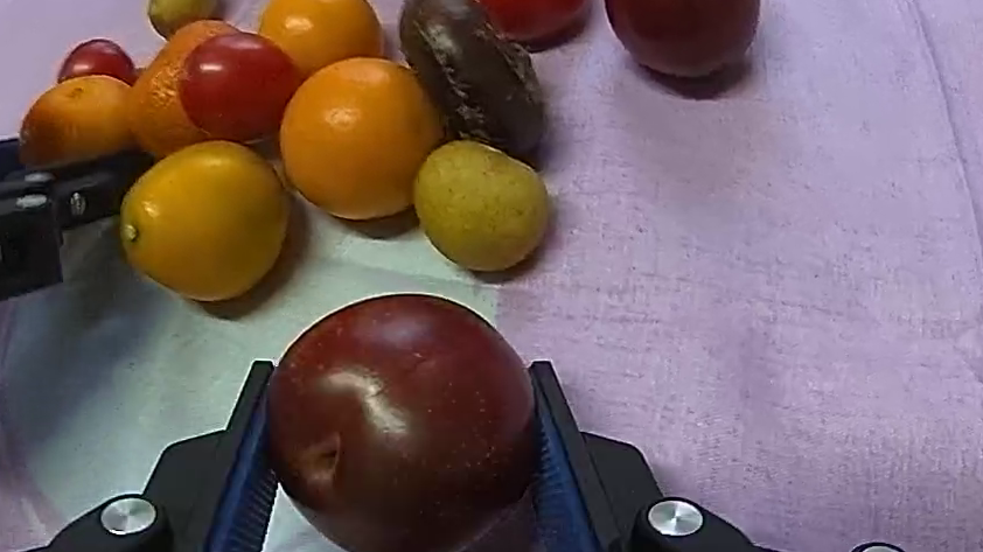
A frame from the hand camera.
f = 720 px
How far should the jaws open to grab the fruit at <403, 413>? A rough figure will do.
4 cm

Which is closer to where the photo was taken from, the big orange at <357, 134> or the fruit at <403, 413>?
the fruit

